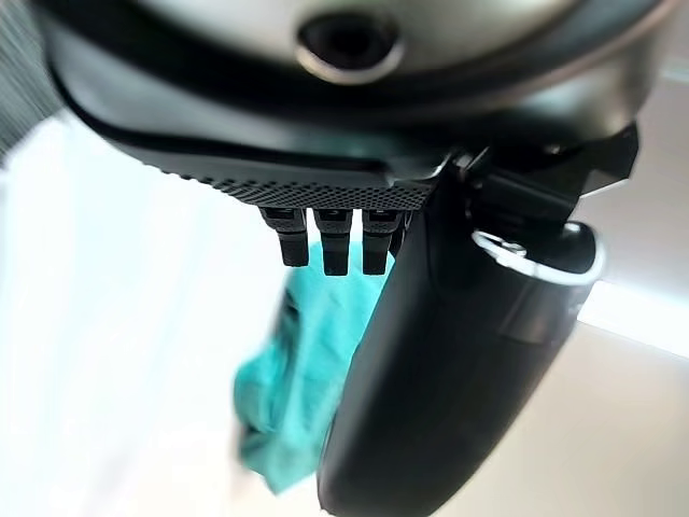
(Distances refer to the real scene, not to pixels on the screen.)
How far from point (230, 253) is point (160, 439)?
0.489 feet

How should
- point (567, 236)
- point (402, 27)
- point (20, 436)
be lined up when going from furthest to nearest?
point (20, 436) > point (567, 236) > point (402, 27)

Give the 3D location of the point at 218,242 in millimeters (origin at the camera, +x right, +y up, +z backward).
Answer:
(-120, 24, -278)

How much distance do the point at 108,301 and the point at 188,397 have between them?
93mm

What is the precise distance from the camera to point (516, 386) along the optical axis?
6.0 cm

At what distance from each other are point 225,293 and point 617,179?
0.876 ft

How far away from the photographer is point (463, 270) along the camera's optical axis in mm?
55

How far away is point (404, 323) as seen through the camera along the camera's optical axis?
0.205 ft

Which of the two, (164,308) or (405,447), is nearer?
(405,447)

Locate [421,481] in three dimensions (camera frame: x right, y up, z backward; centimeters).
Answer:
(1.4, -4.6, -7.2)

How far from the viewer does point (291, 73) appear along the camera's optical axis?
0.152 ft

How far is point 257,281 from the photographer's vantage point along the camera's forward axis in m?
0.290

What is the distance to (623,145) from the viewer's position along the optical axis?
0.199 feet

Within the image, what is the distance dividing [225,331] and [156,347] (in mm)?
49

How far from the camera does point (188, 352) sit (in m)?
0.251

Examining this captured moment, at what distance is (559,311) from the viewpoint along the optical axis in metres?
0.054

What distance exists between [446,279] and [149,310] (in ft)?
0.834

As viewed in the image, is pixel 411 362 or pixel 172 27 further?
pixel 411 362

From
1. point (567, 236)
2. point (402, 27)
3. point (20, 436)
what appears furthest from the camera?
point (20, 436)

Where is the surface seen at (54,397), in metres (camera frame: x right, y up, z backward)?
(-0.195, -0.081, -0.208)

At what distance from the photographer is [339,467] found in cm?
7.9

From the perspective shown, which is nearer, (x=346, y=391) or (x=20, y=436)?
(x=346, y=391)
